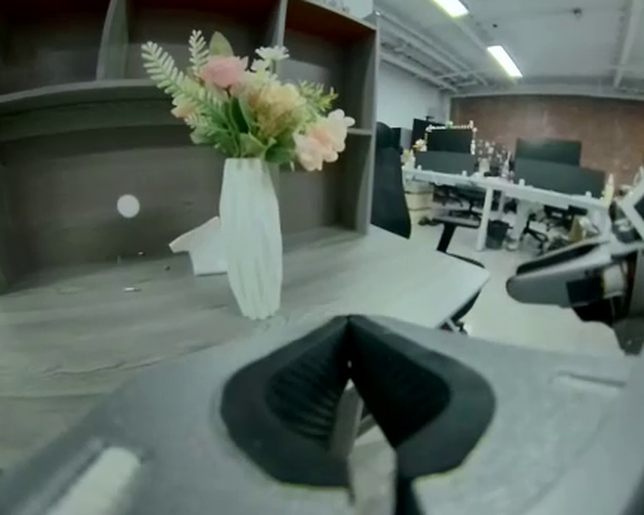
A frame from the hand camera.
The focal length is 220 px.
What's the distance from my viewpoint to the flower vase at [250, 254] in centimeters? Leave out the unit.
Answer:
25.8
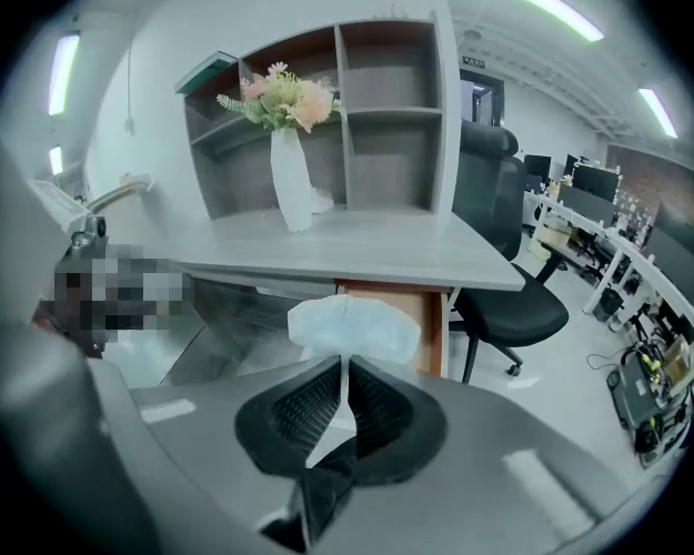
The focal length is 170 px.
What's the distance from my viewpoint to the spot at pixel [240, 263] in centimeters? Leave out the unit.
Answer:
26.2
